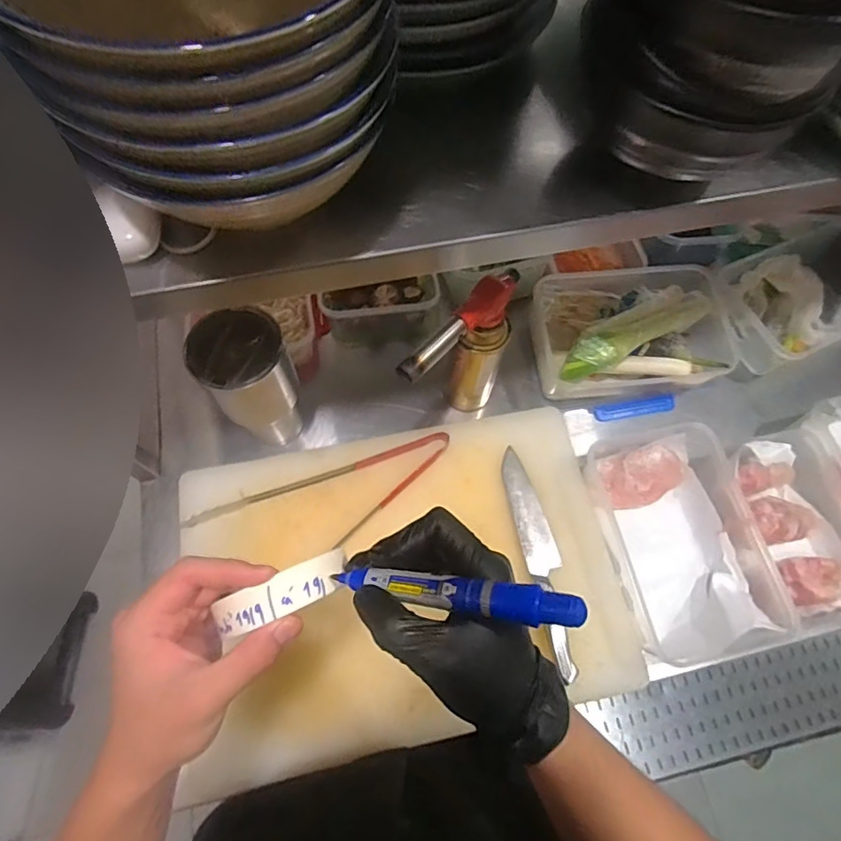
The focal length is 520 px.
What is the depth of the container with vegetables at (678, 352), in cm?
71.7
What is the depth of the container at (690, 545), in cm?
62.3
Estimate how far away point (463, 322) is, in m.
0.580
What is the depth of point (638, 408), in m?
0.716
